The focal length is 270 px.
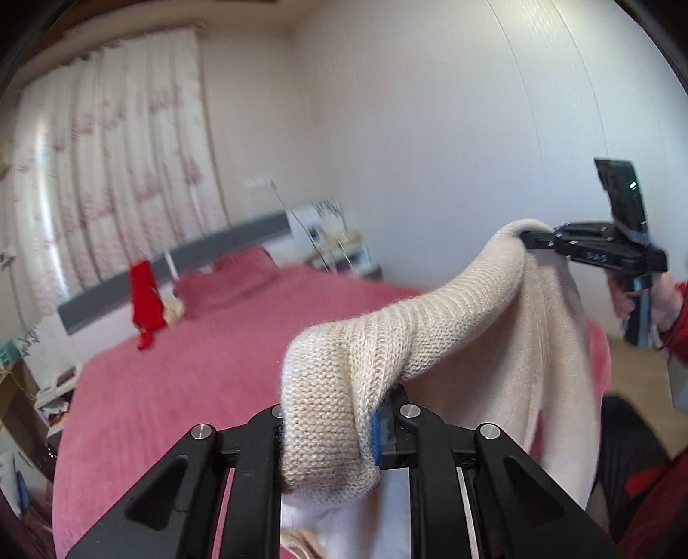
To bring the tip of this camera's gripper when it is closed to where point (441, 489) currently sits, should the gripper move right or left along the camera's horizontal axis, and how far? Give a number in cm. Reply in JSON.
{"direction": "right", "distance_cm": 2.4}

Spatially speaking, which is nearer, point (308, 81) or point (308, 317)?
point (308, 317)

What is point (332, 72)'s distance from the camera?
1456 mm

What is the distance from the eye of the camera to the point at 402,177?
1.524 m

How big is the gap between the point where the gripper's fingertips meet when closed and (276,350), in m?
0.746

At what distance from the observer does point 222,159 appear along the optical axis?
1.503m

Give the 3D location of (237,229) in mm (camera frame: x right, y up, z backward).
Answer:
(-700, 419, -1631)

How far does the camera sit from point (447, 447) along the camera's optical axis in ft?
0.202

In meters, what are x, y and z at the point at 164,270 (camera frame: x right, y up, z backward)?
(-1.091, 0.139, -1.358)

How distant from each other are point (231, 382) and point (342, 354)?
73.5 cm

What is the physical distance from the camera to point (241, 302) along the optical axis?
1.359 meters

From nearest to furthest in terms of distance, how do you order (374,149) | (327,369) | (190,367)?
(327,369)
(190,367)
(374,149)

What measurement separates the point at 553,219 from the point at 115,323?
97.91 inches

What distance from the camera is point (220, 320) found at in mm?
1171

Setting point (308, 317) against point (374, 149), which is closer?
point (308, 317)

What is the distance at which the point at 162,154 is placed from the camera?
124.1 centimetres

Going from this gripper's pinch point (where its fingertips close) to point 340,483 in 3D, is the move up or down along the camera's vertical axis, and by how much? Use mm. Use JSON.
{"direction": "down", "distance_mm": 28}

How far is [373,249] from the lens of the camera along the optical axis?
1994 millimetres

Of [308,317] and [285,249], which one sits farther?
[285,249]

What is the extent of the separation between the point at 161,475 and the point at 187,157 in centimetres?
187.6

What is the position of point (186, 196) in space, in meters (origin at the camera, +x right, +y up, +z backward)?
(-1.002, 0.621, -1.408)

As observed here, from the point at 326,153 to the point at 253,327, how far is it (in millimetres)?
1543

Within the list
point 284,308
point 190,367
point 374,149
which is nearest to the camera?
point 190,367

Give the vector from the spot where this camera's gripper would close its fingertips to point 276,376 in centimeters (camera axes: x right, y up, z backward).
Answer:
(-18.4, -19.7, -56.9)

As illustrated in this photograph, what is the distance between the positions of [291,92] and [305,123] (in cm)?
31.7

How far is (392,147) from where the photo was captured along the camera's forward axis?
1.467 m

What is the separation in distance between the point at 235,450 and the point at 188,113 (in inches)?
79.59
